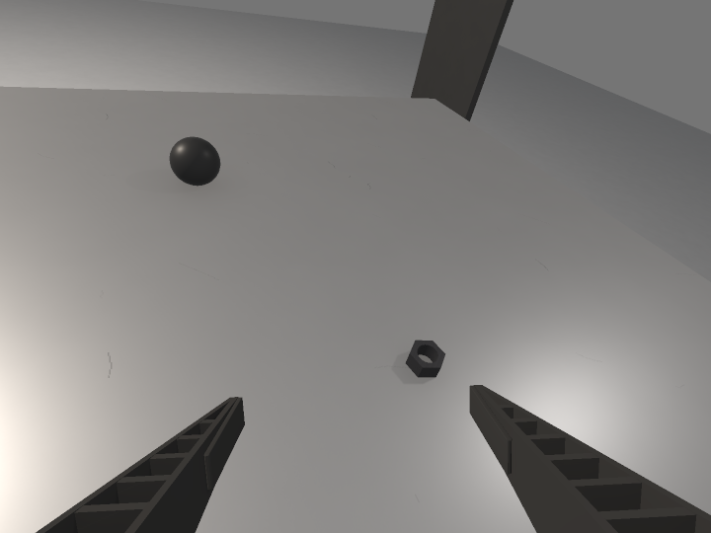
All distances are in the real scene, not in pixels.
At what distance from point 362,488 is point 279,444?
43 mm

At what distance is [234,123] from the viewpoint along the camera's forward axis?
17.44 inches

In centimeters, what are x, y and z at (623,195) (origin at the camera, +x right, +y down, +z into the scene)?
(144.0, -37.9, 206.8)

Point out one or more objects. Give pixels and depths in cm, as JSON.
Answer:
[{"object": "ball", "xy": [195, 161], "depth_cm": 30.7}, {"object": "nut", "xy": [429, 352], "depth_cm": 23.3}]

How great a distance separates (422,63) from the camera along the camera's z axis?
1722 mm

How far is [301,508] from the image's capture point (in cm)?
16.3

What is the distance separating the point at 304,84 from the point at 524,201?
98.75 inches

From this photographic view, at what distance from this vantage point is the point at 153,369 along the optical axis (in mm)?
199

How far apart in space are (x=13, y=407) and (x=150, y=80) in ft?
8.179

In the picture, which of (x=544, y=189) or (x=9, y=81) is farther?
(x=9, y=81)

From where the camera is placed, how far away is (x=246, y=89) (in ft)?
7.620

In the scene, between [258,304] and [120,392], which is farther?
[258,304]

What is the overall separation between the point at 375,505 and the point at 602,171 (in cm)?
267.2

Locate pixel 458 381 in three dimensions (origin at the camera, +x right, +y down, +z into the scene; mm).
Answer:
(61, 67, 226)

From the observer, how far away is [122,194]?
1.005 ft

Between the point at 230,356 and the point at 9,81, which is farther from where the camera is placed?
the point at 9,81

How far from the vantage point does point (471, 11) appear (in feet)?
4.680

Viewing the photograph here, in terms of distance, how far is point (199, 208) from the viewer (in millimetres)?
310
